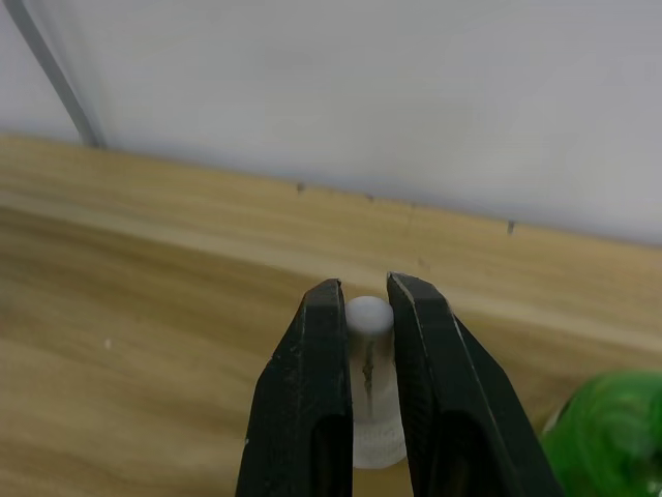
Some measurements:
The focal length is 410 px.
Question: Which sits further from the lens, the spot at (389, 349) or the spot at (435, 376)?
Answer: the spot at (389, 349)

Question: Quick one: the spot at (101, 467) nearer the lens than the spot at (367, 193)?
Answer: yep

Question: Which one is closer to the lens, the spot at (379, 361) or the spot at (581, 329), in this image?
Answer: the spot at (379, 361)

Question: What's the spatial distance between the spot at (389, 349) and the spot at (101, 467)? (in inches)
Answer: approximately 4.0 inches

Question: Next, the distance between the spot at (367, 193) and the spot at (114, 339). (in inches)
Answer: approximately 5.3 inches

